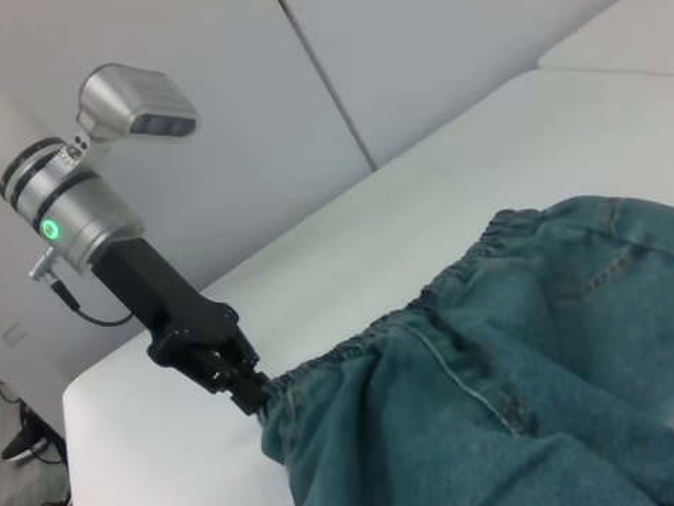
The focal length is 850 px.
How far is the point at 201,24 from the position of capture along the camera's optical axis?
2.816 feet

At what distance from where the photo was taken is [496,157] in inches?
31.90

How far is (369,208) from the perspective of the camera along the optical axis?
87.6cm

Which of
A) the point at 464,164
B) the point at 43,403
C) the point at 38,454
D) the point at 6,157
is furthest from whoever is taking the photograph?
the point at 38,454

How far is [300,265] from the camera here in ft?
2.778

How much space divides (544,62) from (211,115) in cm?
36.4

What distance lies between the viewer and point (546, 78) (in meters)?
0.912

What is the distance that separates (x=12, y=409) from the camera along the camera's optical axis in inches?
121.93

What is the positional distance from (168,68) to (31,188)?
31.0cm

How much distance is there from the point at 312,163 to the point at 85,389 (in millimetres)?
342

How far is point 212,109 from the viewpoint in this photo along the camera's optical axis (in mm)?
893

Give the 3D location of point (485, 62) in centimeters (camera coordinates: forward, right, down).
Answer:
(95.8, 16.3, -20.9)

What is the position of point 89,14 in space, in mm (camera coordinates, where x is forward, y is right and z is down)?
(825, -236, -227)

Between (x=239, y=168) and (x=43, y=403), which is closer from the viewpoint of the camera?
(x=239, y=168)

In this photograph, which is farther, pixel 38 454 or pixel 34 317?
pixel 38 454

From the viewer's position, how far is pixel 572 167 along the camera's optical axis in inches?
27.89

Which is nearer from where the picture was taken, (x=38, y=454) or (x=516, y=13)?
(x=516, y=13)

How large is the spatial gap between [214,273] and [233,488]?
16.33 inches

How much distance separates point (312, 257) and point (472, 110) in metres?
0.258

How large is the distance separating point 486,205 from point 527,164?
0.058 m

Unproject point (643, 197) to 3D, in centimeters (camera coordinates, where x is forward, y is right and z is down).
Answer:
(61.4, 21.5, -3.9)

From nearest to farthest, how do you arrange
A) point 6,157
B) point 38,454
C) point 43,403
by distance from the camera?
1. point 6,157
2. point 43,403
3. point 38,454

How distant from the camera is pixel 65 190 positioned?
1.943ft
